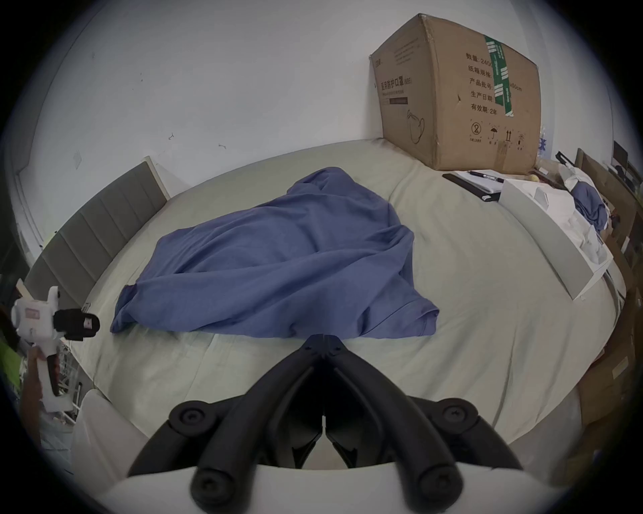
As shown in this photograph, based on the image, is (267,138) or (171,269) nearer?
(171,269)

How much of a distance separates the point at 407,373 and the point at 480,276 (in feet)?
0.54

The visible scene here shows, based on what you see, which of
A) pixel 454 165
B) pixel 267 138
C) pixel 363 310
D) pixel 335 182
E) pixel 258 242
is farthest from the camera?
pixel 267 138

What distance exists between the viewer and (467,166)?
439 mm

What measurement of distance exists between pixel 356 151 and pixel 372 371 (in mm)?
818

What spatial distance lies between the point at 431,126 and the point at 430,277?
48.0 centimetres

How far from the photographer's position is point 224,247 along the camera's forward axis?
34.2cm

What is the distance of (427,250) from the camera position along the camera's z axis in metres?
0.25

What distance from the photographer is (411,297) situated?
179 millimetres

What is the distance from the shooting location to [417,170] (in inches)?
18.16

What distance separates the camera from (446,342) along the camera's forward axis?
6.10 inches

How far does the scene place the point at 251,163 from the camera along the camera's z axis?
0.98 m

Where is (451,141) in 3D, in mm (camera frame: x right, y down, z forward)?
(375, -334, 399)

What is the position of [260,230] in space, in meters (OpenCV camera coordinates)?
(-0.116, -0.051, 0.351)

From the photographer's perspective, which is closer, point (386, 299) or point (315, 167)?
point (386, 299)

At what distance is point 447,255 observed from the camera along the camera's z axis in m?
0.23

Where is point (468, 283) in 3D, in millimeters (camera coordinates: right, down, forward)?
(188, 33, 195)

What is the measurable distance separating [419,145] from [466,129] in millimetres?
181

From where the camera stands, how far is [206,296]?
0.739 feet

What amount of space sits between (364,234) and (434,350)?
0.18m

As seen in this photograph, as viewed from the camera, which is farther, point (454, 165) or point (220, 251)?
point (454, 165)

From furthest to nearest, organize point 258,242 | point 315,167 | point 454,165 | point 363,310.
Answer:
1. point 315,167
2. point 454,165
3. point 258,242
4. point 363,310
